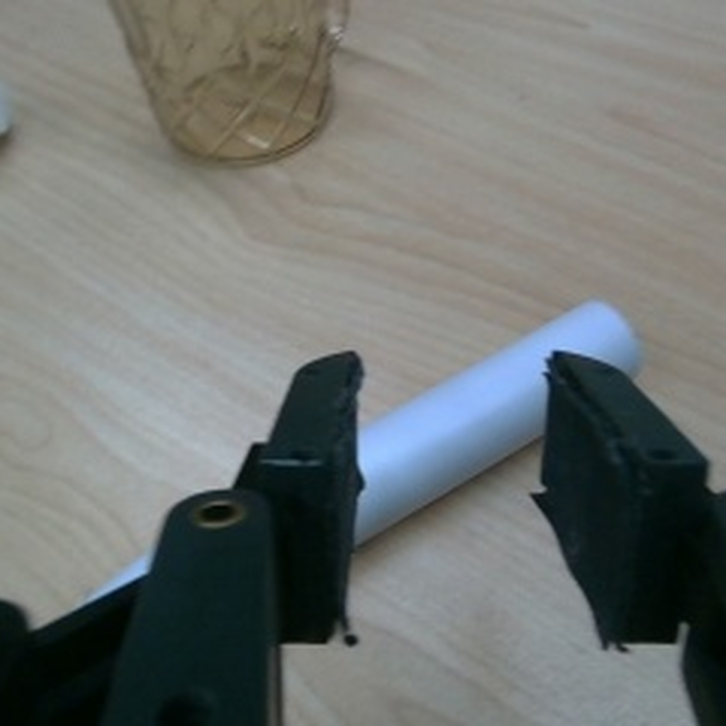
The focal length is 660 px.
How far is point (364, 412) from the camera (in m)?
0.189
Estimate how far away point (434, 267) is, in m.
0.220
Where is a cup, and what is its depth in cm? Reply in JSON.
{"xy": [231, 55], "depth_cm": 22.0}
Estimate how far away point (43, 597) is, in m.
0.163
